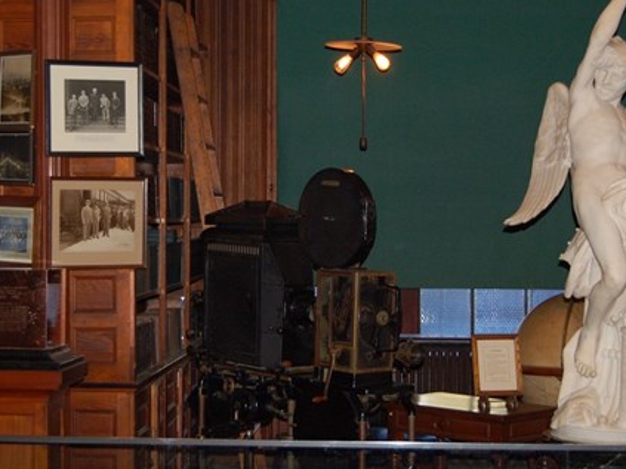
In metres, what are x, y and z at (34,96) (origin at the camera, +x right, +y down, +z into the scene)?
(-1.42, -0.70, 5.62)

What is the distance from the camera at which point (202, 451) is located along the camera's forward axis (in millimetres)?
3722

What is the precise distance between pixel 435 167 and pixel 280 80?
128cm

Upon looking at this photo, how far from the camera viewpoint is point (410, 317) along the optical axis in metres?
8.36

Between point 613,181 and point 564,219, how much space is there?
2.69 metres

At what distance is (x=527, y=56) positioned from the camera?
7935 millimetres

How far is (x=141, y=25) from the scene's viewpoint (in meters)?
6.39

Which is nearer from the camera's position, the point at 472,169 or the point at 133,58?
the point at 133,58

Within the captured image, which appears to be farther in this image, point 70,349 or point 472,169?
point 472,169

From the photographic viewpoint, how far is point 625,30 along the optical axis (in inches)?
312

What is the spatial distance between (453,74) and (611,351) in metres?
3.20

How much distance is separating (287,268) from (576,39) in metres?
3.10

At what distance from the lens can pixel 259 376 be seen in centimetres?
603

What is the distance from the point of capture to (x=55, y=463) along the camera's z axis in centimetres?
366

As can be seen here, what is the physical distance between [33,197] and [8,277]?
641mm

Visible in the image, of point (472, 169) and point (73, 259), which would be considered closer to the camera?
point (73, 259)

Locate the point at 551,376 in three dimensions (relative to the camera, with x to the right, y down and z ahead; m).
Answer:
(1.33, 0.79, 6.29)

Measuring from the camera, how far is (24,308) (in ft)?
16.8

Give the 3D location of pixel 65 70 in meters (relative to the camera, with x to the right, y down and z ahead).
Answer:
(-1.26, -0.84, 5.64)

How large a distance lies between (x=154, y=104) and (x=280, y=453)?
354cm

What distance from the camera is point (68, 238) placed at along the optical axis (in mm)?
5700
